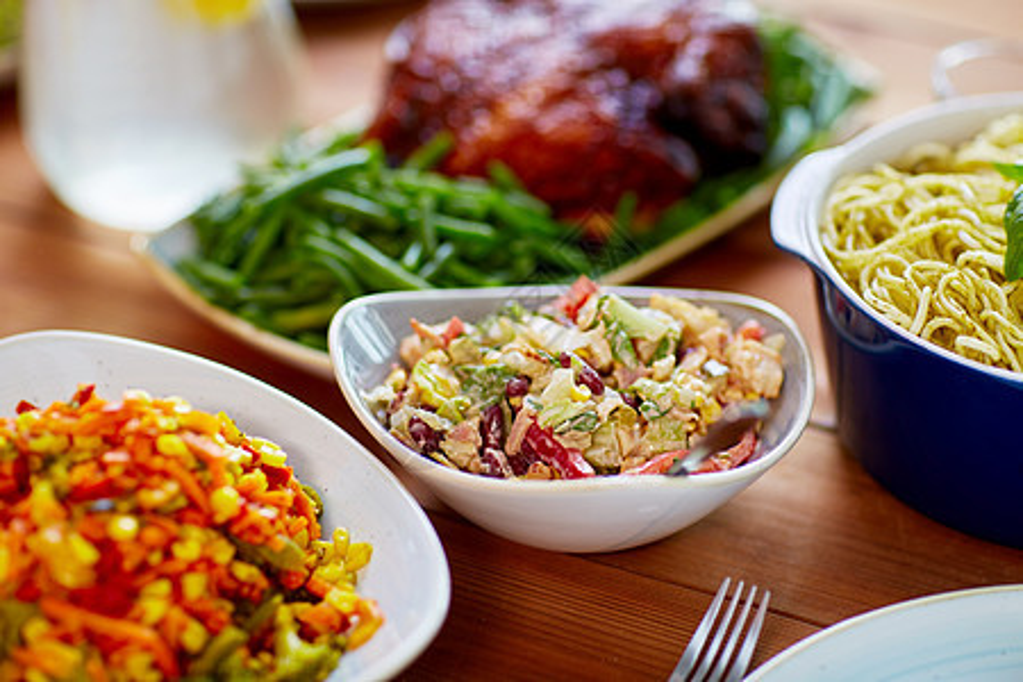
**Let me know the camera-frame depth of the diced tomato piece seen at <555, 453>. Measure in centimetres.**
54.1 centimetres

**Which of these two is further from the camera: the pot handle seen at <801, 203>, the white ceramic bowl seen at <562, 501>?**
the pot handle

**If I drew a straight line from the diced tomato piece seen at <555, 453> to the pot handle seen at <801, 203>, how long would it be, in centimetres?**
15.0 centimetres

